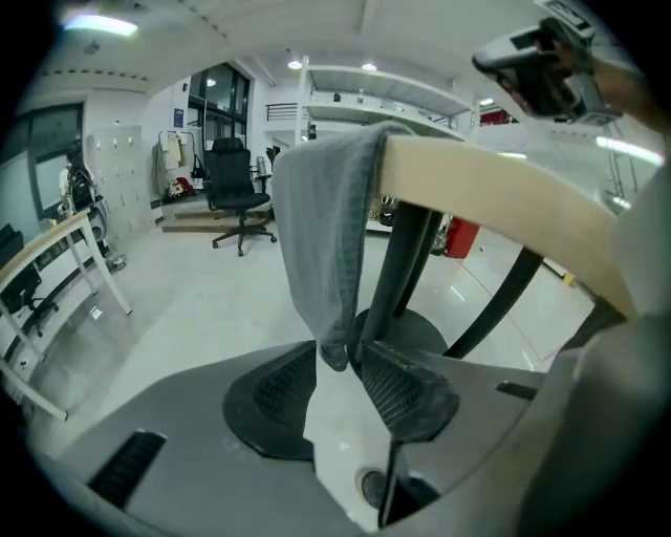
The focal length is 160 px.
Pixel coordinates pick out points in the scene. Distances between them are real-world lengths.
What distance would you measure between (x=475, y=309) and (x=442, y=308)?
33.0 cm

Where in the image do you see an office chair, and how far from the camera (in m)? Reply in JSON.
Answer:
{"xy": [232, 184], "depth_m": 1.392}

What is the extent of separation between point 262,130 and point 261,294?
7961 millimetres

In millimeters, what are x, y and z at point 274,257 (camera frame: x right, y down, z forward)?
(-607, -106, 1399)

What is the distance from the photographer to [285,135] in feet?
19.555

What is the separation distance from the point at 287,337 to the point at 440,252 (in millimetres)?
1898

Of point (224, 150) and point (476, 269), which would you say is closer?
point (224, 150)

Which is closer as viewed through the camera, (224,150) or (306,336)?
(306,336)

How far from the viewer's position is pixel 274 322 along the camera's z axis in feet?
2.746

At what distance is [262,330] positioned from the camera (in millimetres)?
780

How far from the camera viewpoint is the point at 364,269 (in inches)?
53.68

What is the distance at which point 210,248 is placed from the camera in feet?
4.742

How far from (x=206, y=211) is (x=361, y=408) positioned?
2.899m

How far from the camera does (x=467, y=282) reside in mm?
1324

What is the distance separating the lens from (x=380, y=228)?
73.90 inches

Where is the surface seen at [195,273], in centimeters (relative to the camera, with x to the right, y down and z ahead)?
(-124.2, 3.7, 108.9)

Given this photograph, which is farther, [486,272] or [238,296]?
[486,272]

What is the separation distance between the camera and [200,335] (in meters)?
0.677
